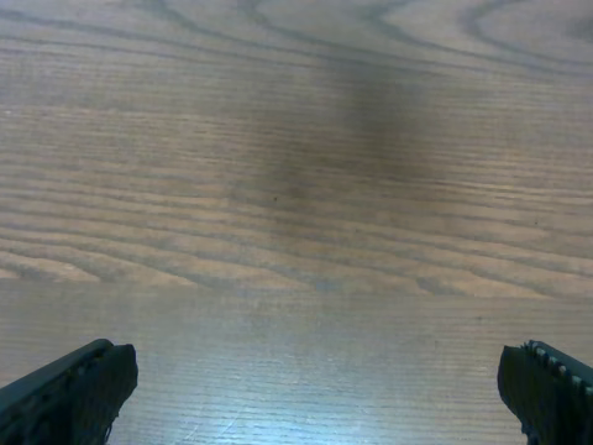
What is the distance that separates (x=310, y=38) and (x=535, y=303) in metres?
0.289

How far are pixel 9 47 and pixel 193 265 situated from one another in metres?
0.254

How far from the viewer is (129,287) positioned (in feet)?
1.011

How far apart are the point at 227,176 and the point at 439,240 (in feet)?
0.577

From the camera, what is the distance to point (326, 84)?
344 millimetres

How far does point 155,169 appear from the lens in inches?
12.95

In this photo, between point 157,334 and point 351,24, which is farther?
point 351,24

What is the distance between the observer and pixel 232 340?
297mm

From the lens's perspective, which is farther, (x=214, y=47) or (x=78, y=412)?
(x=214, y=47)

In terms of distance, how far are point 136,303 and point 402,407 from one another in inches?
8.23

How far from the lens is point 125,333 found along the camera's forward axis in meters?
0.300

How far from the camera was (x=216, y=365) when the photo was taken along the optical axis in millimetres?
294

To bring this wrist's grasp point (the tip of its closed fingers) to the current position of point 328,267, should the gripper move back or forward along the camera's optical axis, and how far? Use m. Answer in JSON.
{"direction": "forward", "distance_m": 0.213}

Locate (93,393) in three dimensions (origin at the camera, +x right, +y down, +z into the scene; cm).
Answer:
(-3.9, 3.3, 8.0)

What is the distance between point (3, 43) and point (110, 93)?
10.7 centimetres

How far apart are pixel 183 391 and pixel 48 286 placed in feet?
0.423

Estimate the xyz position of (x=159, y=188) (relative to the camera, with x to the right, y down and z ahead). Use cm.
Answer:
(-10.8, -2.7, 32.5)

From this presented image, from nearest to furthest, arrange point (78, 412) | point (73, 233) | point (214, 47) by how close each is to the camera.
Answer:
point (78, 412), point (73, 233), point (214, 47)

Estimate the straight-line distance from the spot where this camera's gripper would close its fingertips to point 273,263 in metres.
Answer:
0.216

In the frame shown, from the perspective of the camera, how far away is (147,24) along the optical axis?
1.184ft

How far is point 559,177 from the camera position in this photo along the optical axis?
0.321m

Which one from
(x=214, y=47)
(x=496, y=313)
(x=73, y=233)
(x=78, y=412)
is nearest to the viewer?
(x=78, y=412)

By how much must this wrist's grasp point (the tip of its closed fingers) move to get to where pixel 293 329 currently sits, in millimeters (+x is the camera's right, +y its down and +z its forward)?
(-6, 45, 203)

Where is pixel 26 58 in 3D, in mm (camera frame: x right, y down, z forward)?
(-231, -140, 355)

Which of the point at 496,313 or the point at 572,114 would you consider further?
the point at 572,114

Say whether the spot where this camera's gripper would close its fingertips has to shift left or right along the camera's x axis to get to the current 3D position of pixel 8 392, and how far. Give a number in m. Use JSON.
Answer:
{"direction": "left", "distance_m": 0.052}

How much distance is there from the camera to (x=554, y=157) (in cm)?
32.5
